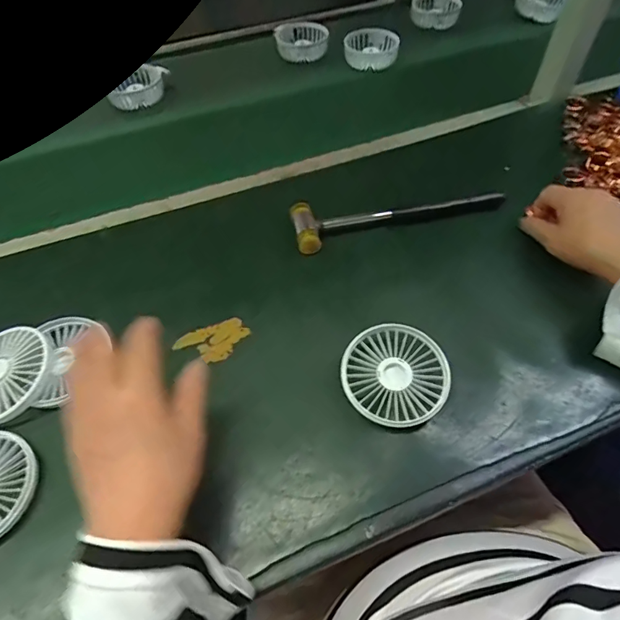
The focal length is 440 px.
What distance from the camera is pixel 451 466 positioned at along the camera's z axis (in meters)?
0.34

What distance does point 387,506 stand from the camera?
0.33 m

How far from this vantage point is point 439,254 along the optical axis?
0.46 metres

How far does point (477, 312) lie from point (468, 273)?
44mm

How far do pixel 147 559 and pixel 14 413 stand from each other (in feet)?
0.68

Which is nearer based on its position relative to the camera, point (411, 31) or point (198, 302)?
point (198, 302)

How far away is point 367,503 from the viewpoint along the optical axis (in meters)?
0.33

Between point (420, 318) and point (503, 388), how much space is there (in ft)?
0.31

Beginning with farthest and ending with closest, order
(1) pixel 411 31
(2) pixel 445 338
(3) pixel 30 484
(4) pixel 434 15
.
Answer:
(1) pixel 411 31 → (4) pixel 434 15 → (2) pixel 445 338 → (3) pixel 30 484

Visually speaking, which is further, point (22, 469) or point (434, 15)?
point (434, 15)

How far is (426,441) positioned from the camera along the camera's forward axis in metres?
0.35

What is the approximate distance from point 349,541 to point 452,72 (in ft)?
2.88

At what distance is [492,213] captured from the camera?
18.97 inches

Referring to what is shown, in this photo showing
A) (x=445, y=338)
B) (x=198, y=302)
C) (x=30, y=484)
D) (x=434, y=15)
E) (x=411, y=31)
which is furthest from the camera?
(x=411, y=31)

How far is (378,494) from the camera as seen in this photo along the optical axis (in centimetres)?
33.5

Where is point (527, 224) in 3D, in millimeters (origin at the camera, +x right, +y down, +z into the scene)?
(232, -91, 468)

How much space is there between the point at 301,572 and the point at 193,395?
14.7 cm

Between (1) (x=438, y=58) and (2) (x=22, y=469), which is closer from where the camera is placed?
(2) (x=22, y=469)

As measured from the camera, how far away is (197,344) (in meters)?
0.41

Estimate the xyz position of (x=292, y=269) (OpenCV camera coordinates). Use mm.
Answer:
(-18, -42, 456)

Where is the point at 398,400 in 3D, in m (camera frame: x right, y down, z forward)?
(0.073, 0.075, 0.365)

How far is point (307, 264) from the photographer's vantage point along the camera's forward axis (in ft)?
1.50
